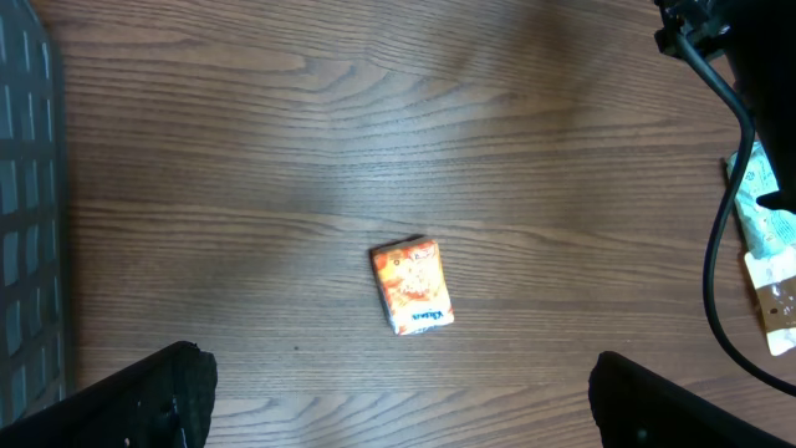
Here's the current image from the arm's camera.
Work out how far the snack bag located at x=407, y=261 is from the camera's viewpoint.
approx. 32.5 cm
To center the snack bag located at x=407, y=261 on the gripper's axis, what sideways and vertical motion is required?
right: 0.6 cm / down: 9.7 cm
